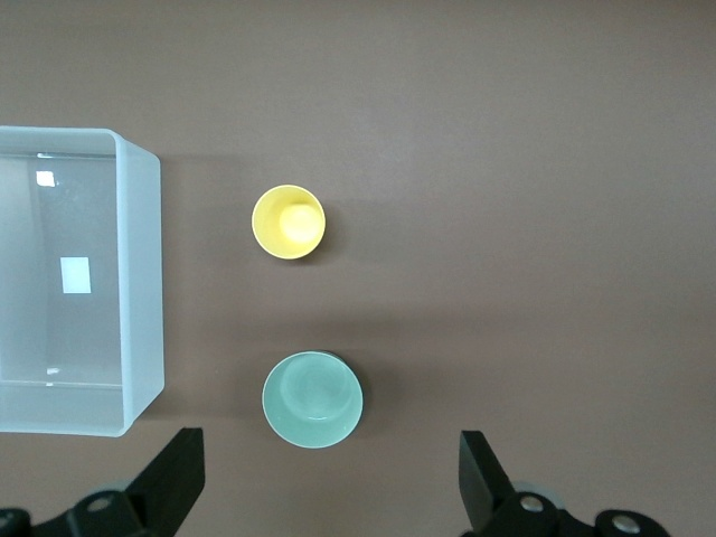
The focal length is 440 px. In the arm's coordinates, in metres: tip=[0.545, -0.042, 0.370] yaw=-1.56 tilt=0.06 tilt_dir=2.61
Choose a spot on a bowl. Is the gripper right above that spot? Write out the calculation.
Bowl: pixel (313, 401)
Where the gripper would land: (363, 280)
Gap right in the image ≈ -0.068 m
Gap up in the image ≈ -0.156 m
Image right, in the arm's axes = (cos(yaw), sin(yaw)) = (cos(-1.56), sin(-1.56)) = (0.011, -1.000)
Image up, in the arm's axes = (-sin(yaw), cos(yaw)) = (1.000, 0.011)
Move = gap right * image right + gap up * image up = -0.068 * (0.011, -1.000) + (-0.156) * (1.000, 0.011) = (-0.157, 0.066) m
Goal = tip + move = (0.545, -0.042) + (-0.157, 0.066) = (0.388, 0.024) m
Distance to move = sqrt((-0.157)^2 + 0.066^2) = 0.170 m
Lined up (within 0.02 m)? 0.170 >= 0.02, so no
